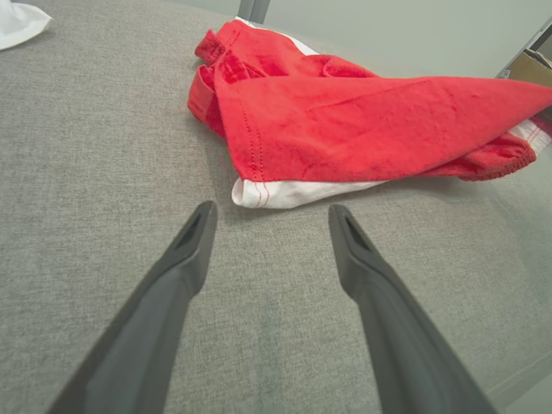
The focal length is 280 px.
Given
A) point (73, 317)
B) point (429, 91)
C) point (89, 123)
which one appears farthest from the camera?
point (429, 91)

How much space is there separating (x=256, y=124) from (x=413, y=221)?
13.2 cm

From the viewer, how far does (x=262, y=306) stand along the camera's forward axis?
13.4 centimetres

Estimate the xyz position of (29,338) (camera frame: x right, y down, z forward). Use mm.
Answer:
(-89, 48, 95)

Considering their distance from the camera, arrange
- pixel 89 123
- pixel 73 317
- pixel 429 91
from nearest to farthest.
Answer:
1. pixel 73 317
2. pixel 89 123
3. pixel 429 91

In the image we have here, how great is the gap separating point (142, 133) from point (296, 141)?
9.0cm

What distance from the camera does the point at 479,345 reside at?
0.17 m

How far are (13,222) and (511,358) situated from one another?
0.28 metres

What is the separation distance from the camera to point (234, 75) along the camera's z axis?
18.1 cm

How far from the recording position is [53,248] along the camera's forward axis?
0.11 metres

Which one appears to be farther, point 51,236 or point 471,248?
point 471,248

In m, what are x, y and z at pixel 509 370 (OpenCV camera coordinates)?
(0.145, 0.101, 0.173)

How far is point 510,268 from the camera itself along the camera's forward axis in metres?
0.22

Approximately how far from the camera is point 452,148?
19.7cm

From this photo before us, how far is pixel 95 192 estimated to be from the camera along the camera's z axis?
0.423 ft

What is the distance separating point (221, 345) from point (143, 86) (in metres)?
0.17

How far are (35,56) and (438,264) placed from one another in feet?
0.97

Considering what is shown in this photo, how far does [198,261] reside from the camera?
84mm

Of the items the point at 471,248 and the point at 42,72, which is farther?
the point at 471,248

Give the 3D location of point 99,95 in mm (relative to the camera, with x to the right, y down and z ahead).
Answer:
(-107, -68, 161)

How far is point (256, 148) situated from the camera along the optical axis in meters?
0.15

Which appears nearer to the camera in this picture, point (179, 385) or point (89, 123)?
point (179, 385)

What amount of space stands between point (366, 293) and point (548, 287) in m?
0.25
